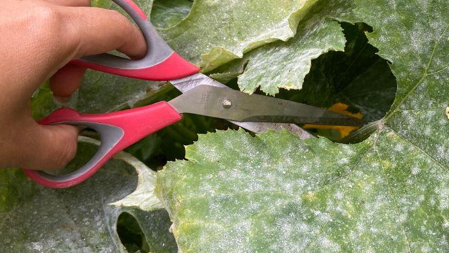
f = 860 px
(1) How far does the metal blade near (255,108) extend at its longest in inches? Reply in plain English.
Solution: I make the metal blade near (255,108) about 3.9 inches.
